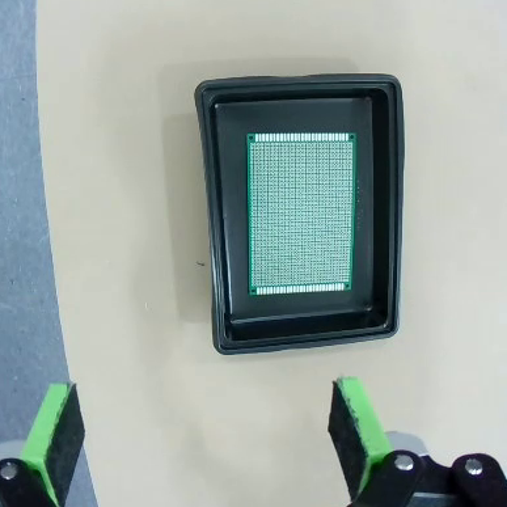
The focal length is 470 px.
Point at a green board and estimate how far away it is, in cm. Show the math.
Pixel: (300, 173)
Edge pixels: (301, 132), (301, 292)
Apparent size = 292 - 132 = 160 px
Actual size: about 11.9 cm
Distance = focal length * actual size / apparent size = 470 * 11.9 / 160 = 35.0 cm
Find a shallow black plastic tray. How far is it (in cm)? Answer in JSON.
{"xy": [329, 102], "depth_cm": 31.5}
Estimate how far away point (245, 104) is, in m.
0.32
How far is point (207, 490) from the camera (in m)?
0.41
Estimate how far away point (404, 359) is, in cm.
37.3
